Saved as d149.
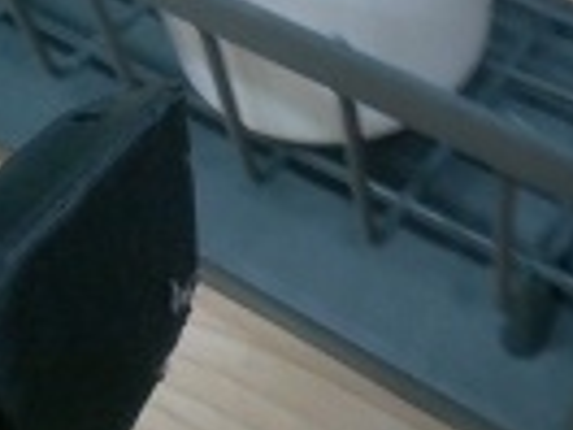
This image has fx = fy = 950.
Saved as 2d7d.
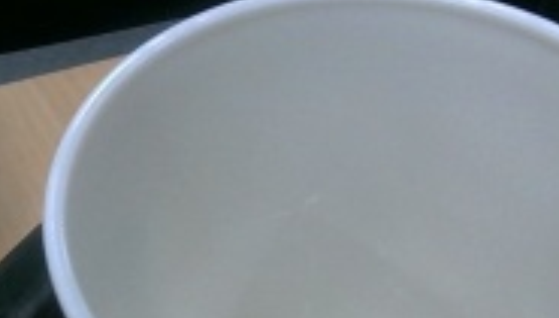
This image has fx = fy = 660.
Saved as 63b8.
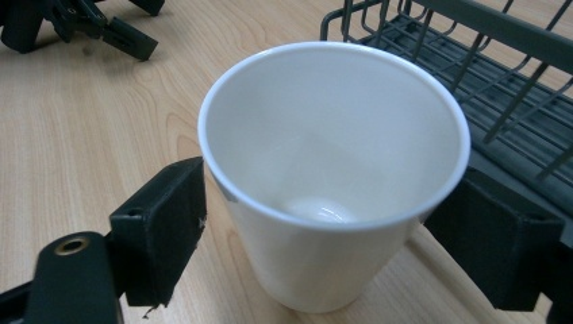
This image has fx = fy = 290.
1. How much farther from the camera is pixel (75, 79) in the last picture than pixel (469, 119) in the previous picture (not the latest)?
0.16 metres
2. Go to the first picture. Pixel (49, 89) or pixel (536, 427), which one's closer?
pixel (536, 427)
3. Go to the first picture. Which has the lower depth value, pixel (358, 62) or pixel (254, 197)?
pixel (358, 62)
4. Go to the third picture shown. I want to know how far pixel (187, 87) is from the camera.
0.26 metres
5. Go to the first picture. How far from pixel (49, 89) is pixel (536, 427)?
0.14 metres
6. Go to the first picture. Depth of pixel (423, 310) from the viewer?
0.20 metres
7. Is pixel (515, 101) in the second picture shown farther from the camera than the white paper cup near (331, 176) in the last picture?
nope
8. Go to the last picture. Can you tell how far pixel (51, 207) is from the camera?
0.18 metres
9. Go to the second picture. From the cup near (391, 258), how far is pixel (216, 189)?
0.04 metres
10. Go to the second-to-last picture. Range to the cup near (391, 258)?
0.13 metres
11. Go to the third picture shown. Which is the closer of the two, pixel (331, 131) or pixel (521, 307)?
pixel (521, 307)
